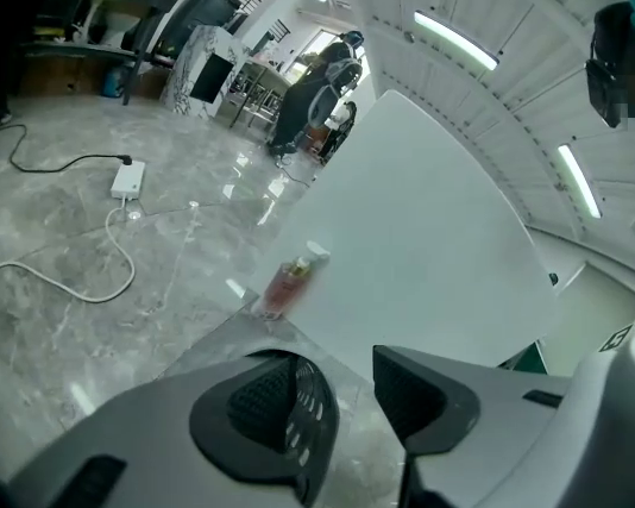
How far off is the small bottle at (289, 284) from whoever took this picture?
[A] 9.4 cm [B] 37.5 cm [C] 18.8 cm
B
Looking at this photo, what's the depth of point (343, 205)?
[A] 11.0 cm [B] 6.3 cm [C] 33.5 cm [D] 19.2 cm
C
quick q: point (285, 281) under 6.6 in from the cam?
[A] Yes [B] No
B
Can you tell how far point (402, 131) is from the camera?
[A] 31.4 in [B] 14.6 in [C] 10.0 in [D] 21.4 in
C
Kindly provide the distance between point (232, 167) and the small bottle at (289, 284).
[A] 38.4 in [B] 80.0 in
A
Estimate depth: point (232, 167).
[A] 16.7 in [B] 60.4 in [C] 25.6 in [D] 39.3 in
D
